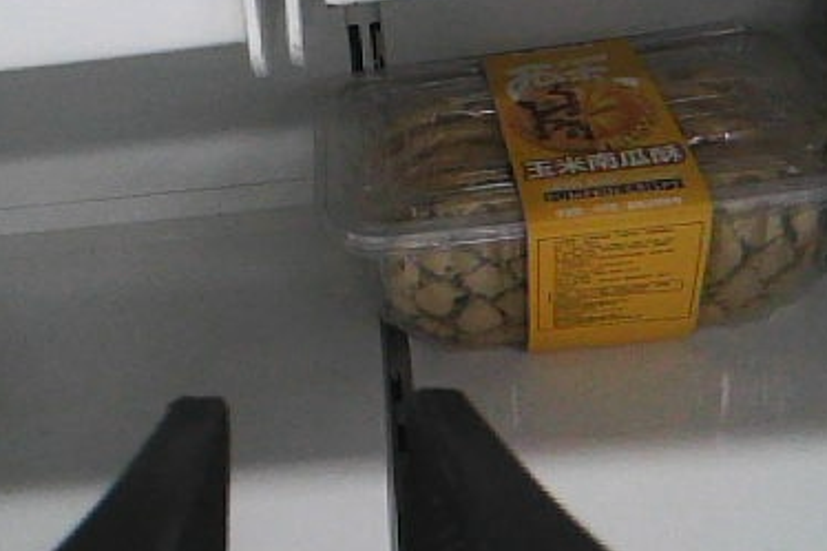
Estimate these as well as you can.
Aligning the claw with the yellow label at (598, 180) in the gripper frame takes 12.1 centimetres right and 8.2 centimetres down.
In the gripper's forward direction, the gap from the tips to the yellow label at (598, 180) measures 32.5 centimetres.
